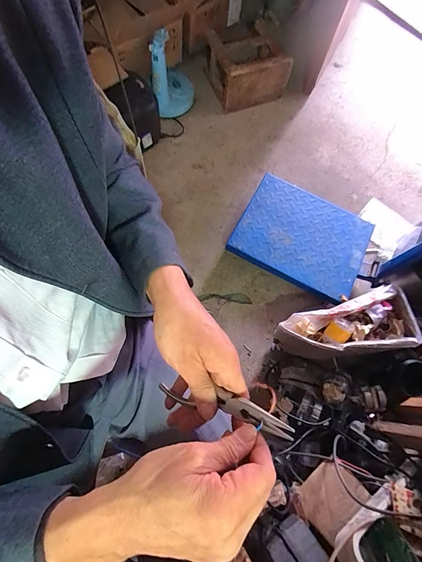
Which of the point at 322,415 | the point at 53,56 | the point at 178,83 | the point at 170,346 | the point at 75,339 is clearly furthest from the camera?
the point at 178,83

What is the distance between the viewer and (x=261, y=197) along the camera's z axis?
1128 mm

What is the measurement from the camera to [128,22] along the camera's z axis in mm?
1067

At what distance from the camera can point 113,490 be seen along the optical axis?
231 millimetres

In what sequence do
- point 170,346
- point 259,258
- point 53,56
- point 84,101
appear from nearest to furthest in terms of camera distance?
point 53,56 < point 84,101 < point 170,346 < point 259,258

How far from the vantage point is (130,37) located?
1.074 meters

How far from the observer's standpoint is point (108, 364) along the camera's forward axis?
0.398 m

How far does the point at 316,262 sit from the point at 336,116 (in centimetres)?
82.4

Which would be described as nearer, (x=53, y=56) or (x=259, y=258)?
(x=53, y=56)

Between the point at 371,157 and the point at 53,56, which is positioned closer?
the point at 53,56

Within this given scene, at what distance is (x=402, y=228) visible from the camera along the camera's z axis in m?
1.231

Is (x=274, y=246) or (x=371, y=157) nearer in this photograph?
(x=274, y=246)

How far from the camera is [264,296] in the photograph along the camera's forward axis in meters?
1.119

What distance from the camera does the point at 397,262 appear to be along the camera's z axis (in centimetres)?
99.8

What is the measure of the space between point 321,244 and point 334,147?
55.3 cm

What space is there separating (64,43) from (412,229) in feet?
4.406

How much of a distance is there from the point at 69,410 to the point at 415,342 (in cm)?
91.8

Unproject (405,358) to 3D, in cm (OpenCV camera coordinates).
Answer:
(62.0, 24.8, 99.4)

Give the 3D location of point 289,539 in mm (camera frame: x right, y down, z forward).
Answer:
(161, 534, 643)

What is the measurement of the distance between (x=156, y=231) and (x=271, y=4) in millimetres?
1798

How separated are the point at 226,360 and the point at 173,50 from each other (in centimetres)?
134.8

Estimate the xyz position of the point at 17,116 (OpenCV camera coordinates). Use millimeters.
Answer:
(-123, -105, 199)

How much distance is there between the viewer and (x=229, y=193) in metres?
1.238
